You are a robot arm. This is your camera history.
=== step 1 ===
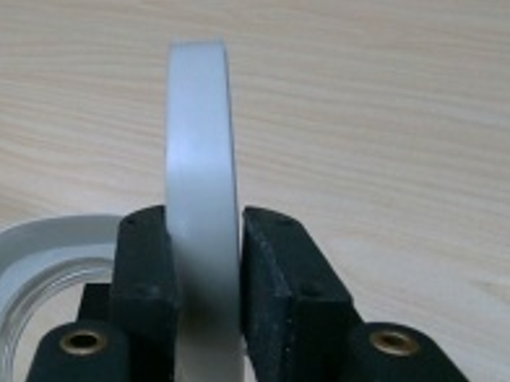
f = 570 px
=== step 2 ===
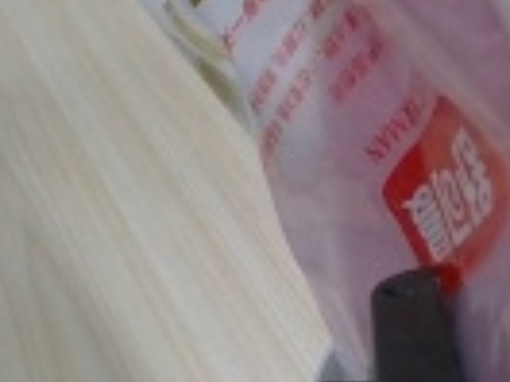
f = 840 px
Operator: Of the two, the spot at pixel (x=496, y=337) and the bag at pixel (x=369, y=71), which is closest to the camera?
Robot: The spot at pixel (x=496, y=337)
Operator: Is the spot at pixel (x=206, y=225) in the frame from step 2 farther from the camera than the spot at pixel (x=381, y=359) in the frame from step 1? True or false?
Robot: True
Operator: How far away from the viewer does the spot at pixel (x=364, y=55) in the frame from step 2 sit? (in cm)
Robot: 11.1 centimetres
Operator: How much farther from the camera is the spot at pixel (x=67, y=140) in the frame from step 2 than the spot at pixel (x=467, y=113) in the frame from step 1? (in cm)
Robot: 7.5 centimetres
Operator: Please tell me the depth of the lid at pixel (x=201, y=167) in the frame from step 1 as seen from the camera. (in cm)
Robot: 9.5 centimetres
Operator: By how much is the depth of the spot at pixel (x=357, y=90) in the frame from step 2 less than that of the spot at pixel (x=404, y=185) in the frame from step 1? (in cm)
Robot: 19.9 centimetres
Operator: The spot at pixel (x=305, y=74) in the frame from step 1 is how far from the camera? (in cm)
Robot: 37.9 centimetres
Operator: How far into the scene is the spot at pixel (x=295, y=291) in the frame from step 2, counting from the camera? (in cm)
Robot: 32.4 centimetres
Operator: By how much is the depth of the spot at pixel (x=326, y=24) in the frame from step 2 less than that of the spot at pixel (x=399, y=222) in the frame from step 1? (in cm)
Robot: 17.8 centimetres
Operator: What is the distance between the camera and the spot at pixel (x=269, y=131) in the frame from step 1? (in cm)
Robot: 35.0 centimetres
